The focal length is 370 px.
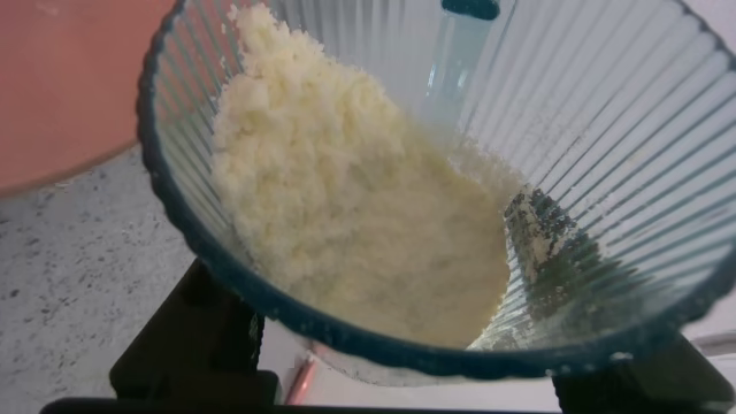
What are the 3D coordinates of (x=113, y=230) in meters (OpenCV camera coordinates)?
(-0.127, 0.010, 0.187)

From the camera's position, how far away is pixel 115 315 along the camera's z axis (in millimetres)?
212

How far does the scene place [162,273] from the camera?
24.3 centimetres

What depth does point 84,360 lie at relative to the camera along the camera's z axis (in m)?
0.20

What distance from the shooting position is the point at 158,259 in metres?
0.23

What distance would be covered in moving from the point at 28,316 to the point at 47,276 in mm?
18

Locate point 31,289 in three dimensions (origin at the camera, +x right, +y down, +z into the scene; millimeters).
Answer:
(-139, 33, 154)

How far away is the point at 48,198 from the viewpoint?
14.7 centimetres

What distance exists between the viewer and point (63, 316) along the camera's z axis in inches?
6.92

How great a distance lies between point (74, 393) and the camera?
20.2 centimetres

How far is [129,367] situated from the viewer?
0.07m

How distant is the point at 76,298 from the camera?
179mm

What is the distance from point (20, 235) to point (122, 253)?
2.36 inches

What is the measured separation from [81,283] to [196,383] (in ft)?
0.52

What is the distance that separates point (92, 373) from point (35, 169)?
0.20 m

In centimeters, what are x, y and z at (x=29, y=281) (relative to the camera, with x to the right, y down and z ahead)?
(-13.8, 2.9, 15.2)
